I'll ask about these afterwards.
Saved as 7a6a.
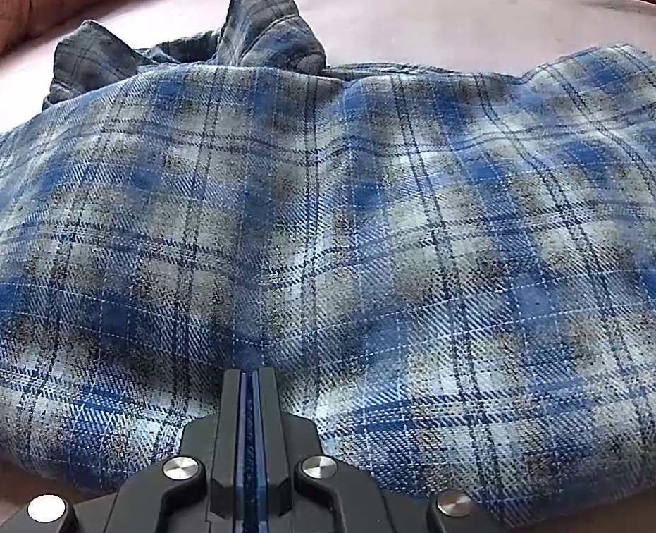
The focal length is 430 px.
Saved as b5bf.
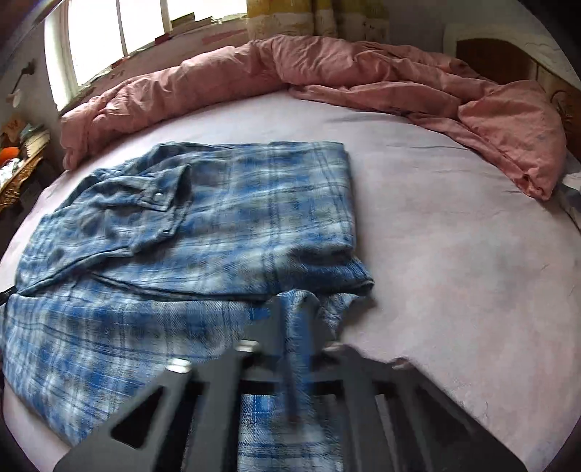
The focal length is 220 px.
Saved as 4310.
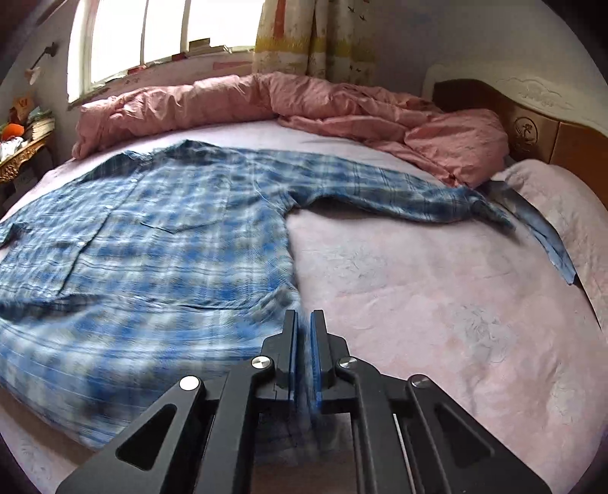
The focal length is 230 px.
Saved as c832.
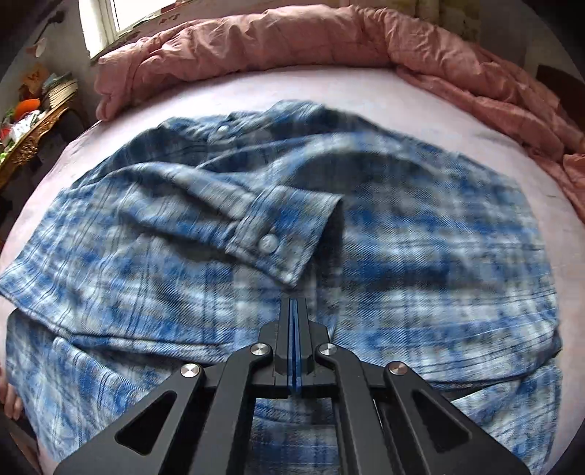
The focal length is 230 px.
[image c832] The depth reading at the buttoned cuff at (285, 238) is 13 cm.
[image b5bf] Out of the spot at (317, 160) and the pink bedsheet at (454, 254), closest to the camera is the pink bedsheet at (454, 254).
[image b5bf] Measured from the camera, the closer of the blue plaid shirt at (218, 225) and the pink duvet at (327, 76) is the blue plaid shirt.
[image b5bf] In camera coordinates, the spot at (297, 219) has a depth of 18 cm.
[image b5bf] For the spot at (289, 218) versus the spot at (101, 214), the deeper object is the spot at (101, 214).
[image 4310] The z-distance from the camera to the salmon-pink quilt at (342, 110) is 60 cm.
